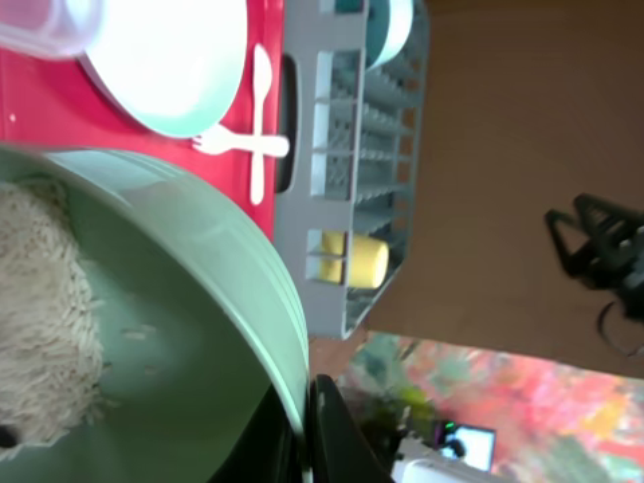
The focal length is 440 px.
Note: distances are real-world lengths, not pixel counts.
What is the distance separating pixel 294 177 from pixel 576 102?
2.555 feet

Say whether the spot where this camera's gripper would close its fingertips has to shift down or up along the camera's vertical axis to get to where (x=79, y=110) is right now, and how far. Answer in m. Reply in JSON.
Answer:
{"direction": "up", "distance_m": 0.109}

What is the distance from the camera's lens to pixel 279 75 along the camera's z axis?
1.491 feet

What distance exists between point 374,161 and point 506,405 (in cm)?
166.1

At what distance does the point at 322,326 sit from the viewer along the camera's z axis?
0.502 m

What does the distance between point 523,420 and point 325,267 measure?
1.886 meters

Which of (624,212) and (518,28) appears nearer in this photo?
(624,212)

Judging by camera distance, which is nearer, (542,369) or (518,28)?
(518,28)

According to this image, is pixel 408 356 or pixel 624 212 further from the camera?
pixel 408 356

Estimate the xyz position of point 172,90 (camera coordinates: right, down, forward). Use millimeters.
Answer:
(-110, -111, 316)

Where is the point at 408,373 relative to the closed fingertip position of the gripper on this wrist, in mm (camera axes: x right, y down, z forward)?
(419, 602, 2011)

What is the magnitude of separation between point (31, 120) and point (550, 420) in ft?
7.306

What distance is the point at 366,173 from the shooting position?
75.5 centimetres

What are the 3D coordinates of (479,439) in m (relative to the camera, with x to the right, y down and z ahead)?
(0.732, 0.920, 2.034)

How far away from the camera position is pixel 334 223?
18.85 inches

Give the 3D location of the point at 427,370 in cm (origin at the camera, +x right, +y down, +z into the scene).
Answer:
(49.7, 61.2, 207.2)

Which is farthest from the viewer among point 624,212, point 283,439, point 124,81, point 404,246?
point 404,246

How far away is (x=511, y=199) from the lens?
39.73 inches

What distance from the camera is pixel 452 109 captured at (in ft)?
3.339

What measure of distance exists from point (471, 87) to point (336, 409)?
3.466ft

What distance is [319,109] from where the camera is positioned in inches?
18.23

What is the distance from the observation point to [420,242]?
3.534 feet

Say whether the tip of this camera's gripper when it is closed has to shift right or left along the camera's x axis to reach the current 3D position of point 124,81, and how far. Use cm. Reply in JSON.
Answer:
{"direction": "left", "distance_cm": 12.1}

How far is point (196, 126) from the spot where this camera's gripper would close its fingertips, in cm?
27.3

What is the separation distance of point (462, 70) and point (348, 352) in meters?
0.688

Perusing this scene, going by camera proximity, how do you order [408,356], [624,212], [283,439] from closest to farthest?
1. [283,439]
2. [624,212]
3. [408,356]

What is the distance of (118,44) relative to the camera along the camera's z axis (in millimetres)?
263
